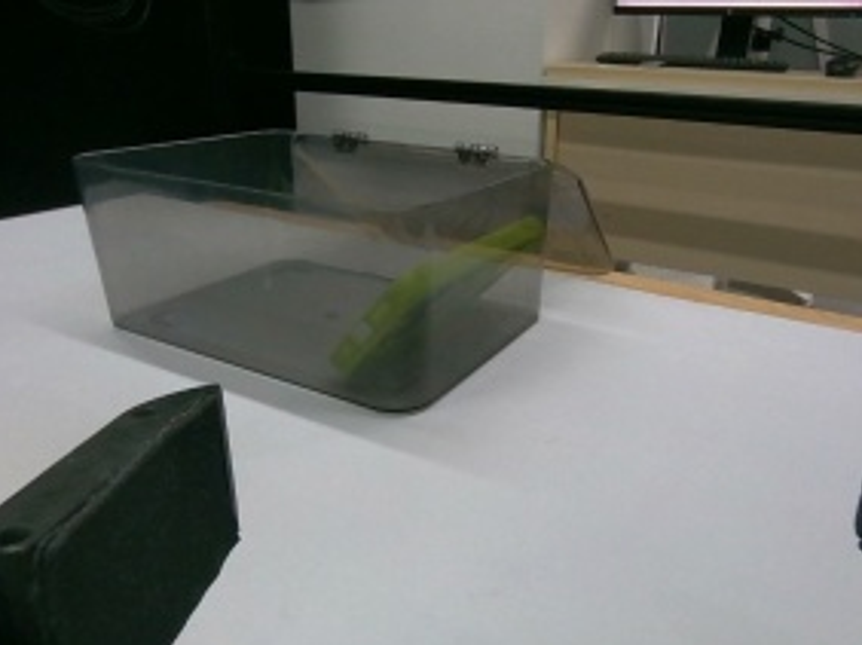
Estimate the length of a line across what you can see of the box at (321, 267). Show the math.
Actual size ≈ 25.1 cm
Edges: (97, 245), (538, 289)
Size in pixels = √((538 − 97)² + (289 − 245)²) = 443 px
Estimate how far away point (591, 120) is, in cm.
147.0
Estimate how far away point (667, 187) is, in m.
1.451
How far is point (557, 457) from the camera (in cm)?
28.4
